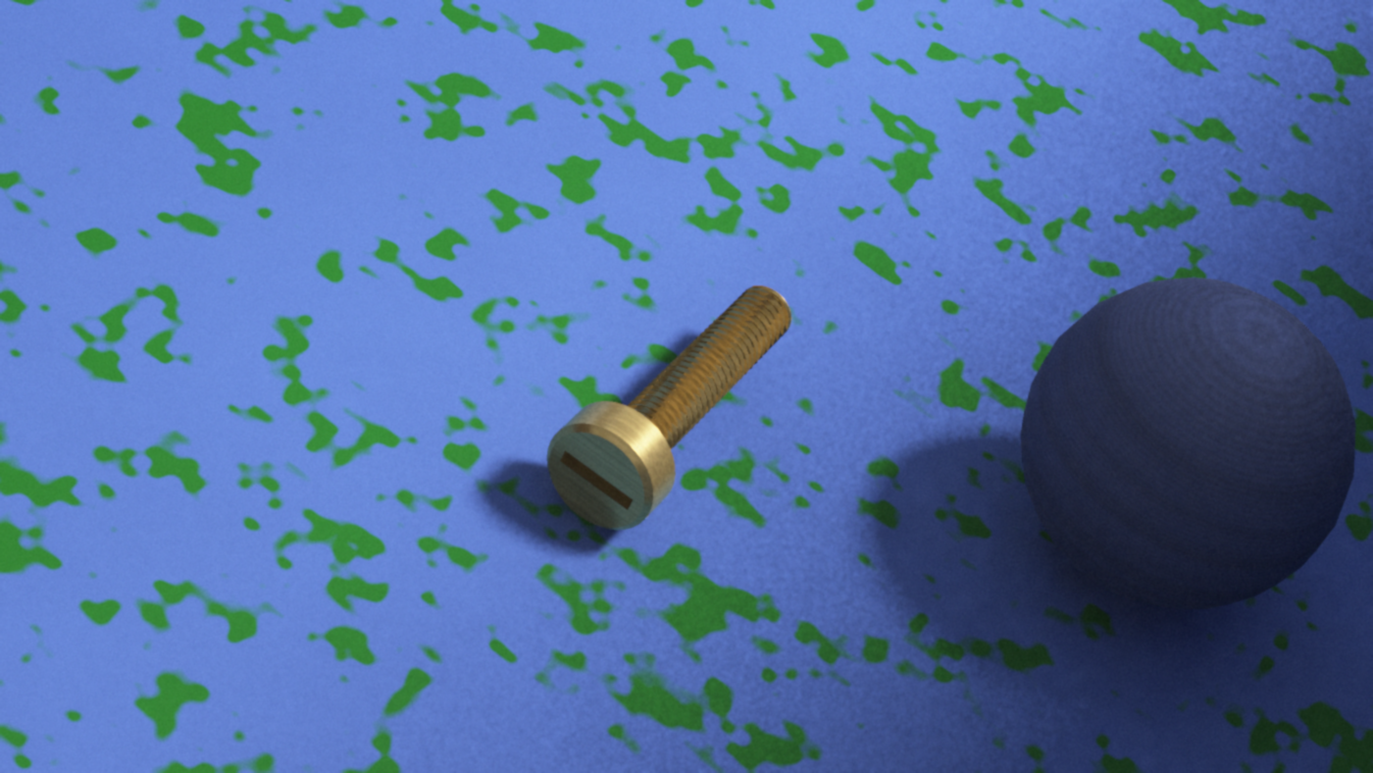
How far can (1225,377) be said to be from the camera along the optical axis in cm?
39.5

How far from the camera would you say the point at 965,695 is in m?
0.40

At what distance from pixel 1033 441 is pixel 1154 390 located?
0.79 inches

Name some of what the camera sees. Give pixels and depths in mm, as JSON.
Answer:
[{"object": "ball", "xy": [1188, 443], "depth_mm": 394}]

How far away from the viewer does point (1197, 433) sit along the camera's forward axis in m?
0.39

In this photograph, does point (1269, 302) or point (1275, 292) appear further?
point (1275, 292)

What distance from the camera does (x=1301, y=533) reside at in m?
0.40

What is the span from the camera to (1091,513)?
0.40 meters

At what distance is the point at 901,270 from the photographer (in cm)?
45.3

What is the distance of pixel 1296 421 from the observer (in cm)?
39.7

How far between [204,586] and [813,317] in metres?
0.10

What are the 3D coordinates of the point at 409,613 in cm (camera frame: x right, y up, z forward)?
(-3.3, -2.7, 37.8)

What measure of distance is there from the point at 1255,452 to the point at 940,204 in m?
0.09

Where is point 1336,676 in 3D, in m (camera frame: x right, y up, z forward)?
(0.087, -0.039, 0.427)

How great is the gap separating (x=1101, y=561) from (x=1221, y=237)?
3.73 inches

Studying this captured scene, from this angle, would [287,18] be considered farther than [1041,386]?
Yes

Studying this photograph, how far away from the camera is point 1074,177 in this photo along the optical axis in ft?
1.58

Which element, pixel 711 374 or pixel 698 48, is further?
pixel 698 48
